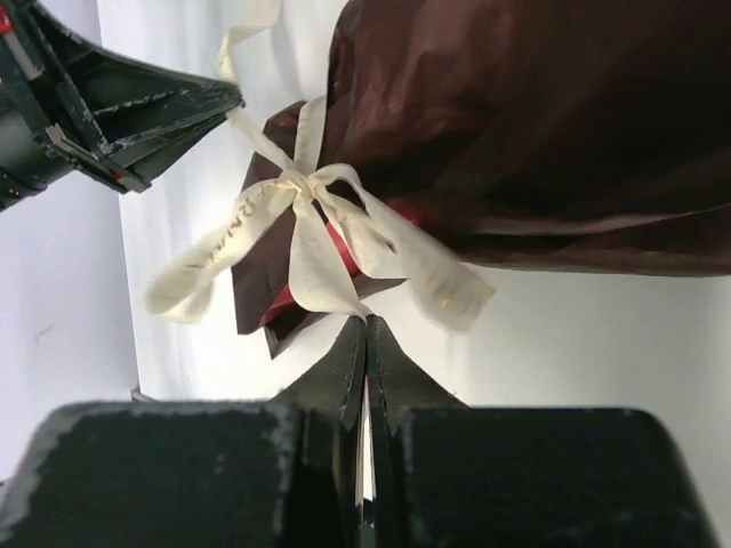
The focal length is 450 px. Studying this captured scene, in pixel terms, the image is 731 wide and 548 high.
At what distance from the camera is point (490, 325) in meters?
0.216

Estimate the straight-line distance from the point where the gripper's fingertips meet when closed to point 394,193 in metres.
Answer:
0.078

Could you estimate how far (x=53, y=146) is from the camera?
0.726ft

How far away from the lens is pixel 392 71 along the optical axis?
179 mm

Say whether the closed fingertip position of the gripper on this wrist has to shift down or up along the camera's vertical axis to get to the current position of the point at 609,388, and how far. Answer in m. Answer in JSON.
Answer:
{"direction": "down", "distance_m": 0.028}

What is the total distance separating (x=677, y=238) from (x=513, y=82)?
0.258ft

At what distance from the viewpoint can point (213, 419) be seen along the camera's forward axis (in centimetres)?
3.4

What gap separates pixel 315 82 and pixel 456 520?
1.035 feet

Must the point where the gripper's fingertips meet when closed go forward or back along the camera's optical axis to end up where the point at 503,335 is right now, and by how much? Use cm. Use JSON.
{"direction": "forward", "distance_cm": 6.2}

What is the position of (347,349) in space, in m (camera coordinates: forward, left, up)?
(0.110, 0.006, -0.018)

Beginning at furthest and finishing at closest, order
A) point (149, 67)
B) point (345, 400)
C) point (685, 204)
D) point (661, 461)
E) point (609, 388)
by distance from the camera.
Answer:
point (149, 67)
point (609, 388)
point (685, 204)
point (345, 400)
point (661, 461)

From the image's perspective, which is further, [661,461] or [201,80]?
[201,80]

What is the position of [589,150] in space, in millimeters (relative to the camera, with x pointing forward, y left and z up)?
(159, -79, 46)

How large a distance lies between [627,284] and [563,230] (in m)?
0.033

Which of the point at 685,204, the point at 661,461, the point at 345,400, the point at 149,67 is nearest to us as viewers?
the point at 661,461

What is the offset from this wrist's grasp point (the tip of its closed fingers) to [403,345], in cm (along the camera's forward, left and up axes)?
(11.3, -2.1, -2.3)

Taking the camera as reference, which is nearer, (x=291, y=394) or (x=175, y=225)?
(x=291, y=394)

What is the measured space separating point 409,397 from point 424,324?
0.169 metres

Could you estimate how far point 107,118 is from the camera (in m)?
0.245

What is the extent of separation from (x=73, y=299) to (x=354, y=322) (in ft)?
2.418

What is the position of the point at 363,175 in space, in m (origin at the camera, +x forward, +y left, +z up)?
(0.202, 0.003, 0.046)

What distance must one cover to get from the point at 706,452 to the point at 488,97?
0.150 meters

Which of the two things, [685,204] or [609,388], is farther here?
[609,388]

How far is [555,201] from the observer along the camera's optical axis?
17.1 cm

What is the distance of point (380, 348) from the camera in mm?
111

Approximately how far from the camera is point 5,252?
65.1 cm

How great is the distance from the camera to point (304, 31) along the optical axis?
0.307 metres
